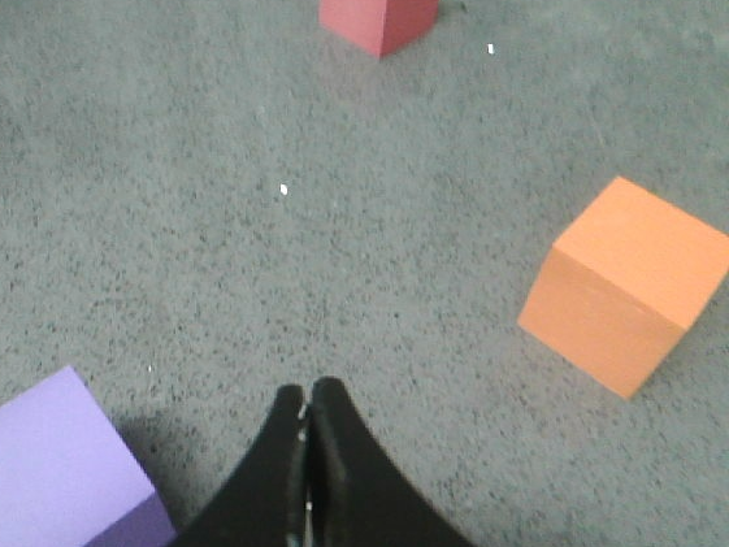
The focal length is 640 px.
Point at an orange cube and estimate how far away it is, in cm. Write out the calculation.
Position in the image: (634, 270)
Endpoints: (569, 360), (676, 208)
Size in pixels = sqrt((676 - 569)**2 + (360 - 208)**2) = 186 px
True size ~ 8.3 cm
Depth = focal length * true size / size in pixels = 640 * 8.3 / 186 = 28.6 cm
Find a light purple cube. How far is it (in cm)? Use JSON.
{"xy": [37, 493], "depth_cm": 20.8}
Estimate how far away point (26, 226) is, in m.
0.354
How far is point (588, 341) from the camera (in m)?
0.293
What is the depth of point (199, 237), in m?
0.353
